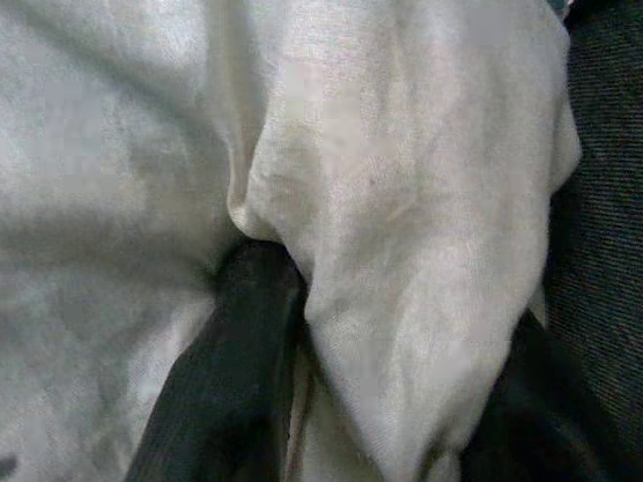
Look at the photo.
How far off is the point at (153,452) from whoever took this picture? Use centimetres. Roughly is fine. 6 centimetres
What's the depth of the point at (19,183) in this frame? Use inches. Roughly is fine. 3 inches
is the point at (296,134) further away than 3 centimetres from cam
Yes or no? yes
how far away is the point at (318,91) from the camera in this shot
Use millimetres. 65 millimetres
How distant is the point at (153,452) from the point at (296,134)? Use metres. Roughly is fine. 0.04 metres
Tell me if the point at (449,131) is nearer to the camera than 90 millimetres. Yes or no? yes
